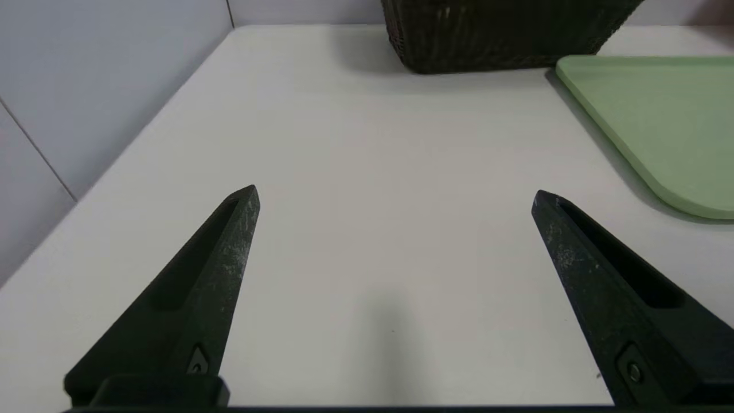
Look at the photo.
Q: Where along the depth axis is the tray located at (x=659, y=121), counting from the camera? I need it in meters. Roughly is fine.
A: Approximately 0.34 m
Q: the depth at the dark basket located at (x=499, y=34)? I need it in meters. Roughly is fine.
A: Approximately 0.41 m
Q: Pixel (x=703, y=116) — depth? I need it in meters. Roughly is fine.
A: Approximately 0.34 m
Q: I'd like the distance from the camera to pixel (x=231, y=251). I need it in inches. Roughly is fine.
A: Approximately 4 in
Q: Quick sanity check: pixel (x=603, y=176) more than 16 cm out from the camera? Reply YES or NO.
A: YES
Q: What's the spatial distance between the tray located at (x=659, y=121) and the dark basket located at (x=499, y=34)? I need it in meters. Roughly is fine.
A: Approximately 0.18 m
